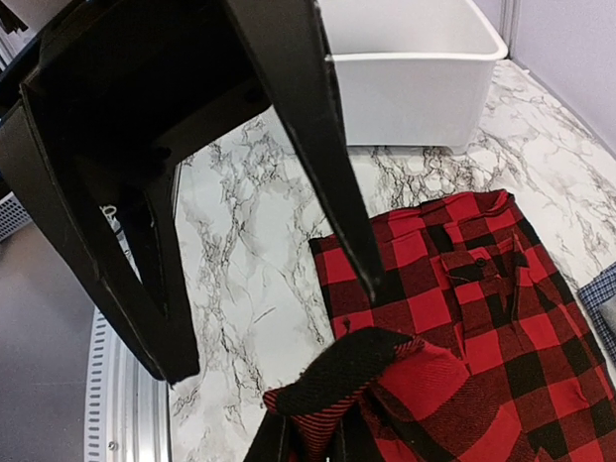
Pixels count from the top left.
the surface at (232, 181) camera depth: 0.503 m
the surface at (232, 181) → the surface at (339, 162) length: 0.462 m
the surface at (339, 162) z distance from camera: 0.060 m
